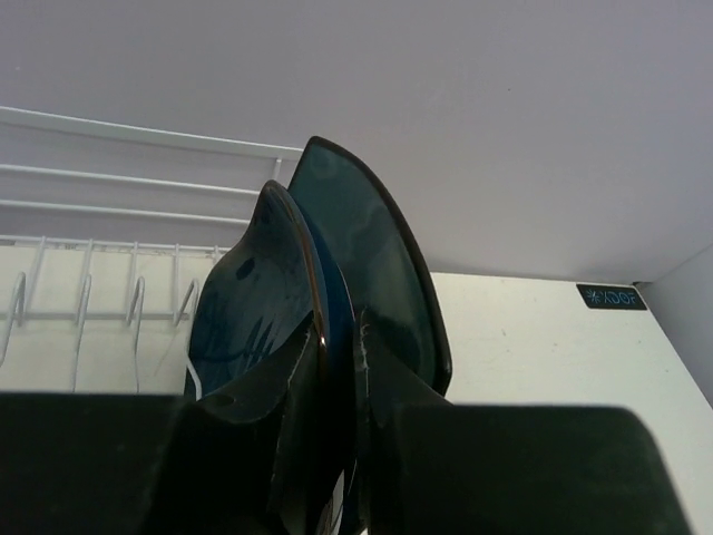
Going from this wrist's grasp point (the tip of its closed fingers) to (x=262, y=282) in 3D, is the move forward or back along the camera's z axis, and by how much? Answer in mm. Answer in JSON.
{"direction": "forward", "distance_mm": 27}

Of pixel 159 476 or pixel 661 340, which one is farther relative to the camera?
pixel 661 340

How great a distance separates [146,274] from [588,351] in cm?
42.9

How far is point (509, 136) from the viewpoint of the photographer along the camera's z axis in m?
0.326

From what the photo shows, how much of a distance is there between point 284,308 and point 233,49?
0.533ft

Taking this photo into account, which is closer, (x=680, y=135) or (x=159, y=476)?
(x=159, y=476)

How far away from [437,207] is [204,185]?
19.1 cm

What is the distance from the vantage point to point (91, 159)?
10.86 inches

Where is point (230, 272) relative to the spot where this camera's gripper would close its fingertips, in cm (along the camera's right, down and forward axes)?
(-5.3, -1.7, 5.5)

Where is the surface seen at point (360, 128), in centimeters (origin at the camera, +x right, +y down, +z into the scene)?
(0.2, -10.0, 29.9)

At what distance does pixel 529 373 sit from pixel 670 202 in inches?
8.86

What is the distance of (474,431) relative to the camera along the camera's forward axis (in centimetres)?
3.5

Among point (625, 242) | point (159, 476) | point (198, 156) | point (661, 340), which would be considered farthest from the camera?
point (661, 340)

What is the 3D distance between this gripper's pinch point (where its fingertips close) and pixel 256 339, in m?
0.044

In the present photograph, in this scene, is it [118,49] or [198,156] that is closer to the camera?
[118,49]

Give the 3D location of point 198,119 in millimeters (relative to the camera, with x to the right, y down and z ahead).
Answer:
(-99, -96, 271)

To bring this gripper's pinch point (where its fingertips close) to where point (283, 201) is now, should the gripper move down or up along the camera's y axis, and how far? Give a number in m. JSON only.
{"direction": "up", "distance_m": 0.043}

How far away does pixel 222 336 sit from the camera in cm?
20.2

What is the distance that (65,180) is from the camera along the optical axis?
0.923 ft

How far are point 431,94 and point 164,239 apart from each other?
0.223 m

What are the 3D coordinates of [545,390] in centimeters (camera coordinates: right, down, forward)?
(17.5, 10.8, 40.3)

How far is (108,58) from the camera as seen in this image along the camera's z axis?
22.9 cm

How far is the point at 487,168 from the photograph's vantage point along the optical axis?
351 mm

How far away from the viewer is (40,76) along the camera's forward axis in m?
0.230

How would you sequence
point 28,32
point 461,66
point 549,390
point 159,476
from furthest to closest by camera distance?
point 549,390, point 461,66, point 28,32, point 159,476

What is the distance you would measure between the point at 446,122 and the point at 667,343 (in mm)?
422

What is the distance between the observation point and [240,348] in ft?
0.612
